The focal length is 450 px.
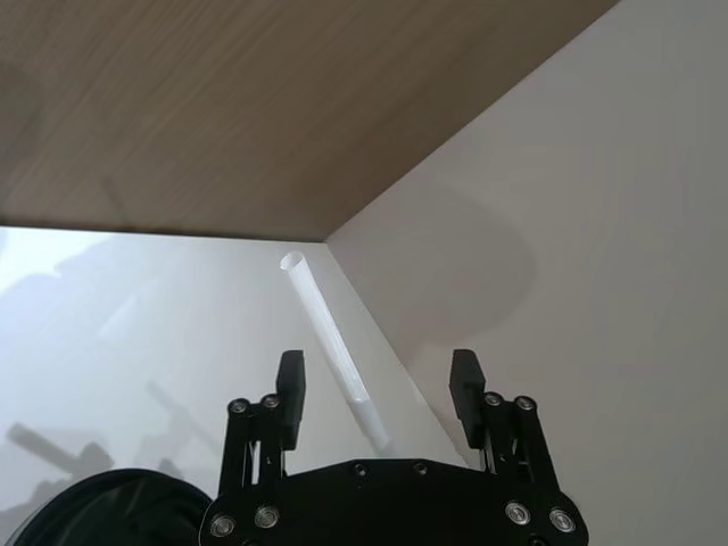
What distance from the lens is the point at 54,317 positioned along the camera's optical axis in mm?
303

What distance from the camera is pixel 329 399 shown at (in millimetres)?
510

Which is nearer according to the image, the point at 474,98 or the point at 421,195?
the point at 474,98

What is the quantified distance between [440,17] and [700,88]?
0.329 meters

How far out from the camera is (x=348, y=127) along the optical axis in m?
0.476

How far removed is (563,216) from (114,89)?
520 millimetres

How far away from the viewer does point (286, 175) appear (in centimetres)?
49.6

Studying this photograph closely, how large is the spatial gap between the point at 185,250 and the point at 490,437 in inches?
15.71

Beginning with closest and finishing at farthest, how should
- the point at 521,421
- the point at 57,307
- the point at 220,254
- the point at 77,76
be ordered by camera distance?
1. the point at 521,421
2. the point at 77,76
3. the point at 57,307
4. the point at 220,254

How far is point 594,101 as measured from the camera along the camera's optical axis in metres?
0.556

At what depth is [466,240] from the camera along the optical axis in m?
0.649

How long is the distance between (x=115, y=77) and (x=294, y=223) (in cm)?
37.9

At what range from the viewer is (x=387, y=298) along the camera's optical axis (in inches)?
28.00

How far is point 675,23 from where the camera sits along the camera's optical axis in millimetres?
507

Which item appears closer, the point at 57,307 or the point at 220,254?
the point at 57,307

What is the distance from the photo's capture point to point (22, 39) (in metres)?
0.214

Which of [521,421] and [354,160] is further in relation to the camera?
[354,160]

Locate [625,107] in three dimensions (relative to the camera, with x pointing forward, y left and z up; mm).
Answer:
(538, -318, 204)

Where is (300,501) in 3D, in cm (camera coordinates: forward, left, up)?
(11.5, 1.6, -5.8)

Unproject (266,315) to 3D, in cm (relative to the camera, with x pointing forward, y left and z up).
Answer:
(51.3, 11.0, -4.6)

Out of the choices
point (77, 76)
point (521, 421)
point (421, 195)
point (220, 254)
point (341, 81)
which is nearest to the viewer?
point (521, 421)

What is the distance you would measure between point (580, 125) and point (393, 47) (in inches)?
12.05

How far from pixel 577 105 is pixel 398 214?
0.925 ft
